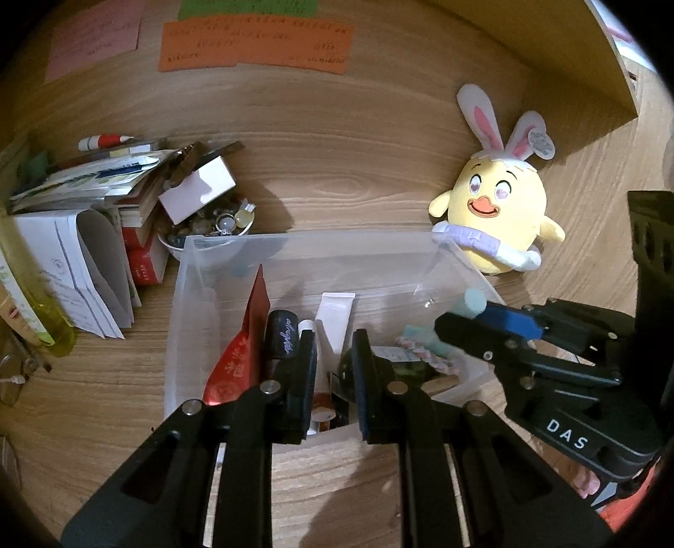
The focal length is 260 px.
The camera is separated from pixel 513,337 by 104 millimetres.
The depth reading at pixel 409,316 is 269 millimetres.
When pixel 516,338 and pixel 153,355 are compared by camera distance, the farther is pixel 153,355.
